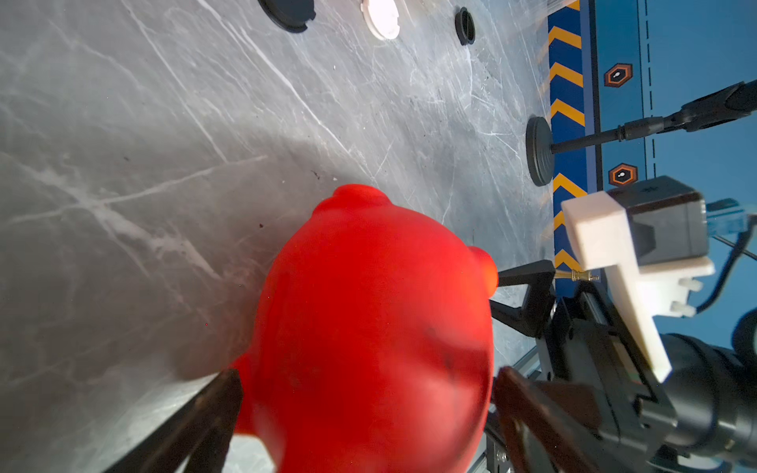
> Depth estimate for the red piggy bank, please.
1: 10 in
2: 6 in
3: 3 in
3
